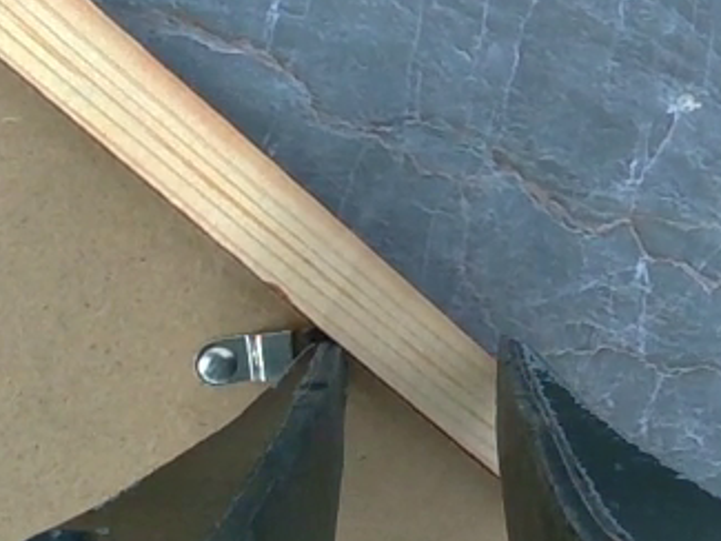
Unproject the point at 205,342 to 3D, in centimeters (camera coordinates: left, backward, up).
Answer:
(2.5, -15.7, -1.2)

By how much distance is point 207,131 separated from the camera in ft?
0.468

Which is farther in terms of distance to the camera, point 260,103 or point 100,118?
point 260,103

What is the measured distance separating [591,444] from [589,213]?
86 mm

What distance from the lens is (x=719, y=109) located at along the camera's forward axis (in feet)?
0.597

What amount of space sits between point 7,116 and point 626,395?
120 millimetres

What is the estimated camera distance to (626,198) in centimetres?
17.9

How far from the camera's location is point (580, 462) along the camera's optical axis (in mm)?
92

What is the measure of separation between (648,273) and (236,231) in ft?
0.270

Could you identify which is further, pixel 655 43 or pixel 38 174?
pixel 655 43

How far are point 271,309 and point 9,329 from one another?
0.131ft

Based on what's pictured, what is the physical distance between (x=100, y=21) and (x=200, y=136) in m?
0.021

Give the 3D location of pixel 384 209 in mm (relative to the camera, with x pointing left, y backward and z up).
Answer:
(-5, -166, 11)

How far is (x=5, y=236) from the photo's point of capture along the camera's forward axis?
147 millimetres

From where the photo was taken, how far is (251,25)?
0.515 feet

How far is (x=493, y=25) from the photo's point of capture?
168 millimetres

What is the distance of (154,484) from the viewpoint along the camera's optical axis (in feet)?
0.302

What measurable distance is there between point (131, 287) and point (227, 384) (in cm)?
2.2

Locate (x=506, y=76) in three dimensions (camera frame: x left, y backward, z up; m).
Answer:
(-0.026, -0.169, 0.035)

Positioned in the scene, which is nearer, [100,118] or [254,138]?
[100,118]

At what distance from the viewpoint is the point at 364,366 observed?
0.542ft
